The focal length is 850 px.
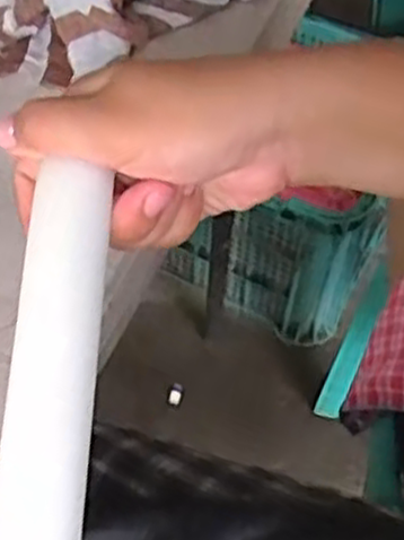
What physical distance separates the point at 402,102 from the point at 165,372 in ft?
3.049

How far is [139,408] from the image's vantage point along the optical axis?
1179mm

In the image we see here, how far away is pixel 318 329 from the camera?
1232 mm

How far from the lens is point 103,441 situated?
571 mm

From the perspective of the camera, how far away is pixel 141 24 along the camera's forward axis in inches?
18.85

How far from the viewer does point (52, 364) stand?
0.281 meters

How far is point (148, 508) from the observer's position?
512 millimetres

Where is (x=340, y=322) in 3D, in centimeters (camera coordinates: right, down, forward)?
(19.5, 7.4, 123.6)

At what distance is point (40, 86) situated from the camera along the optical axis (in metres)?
0.469

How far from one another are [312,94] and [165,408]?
2.997 ft

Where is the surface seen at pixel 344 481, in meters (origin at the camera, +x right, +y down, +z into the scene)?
(0.181, 0.270, 1.126)

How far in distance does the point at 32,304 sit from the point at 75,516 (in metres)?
0.072

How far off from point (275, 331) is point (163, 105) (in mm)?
964

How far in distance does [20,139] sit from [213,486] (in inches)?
11.78

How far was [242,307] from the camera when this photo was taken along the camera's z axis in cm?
126.4

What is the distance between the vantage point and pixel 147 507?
0.513m

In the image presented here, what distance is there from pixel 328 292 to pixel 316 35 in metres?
0.373

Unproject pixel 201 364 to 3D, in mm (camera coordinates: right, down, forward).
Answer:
(-2, 131, 1207)
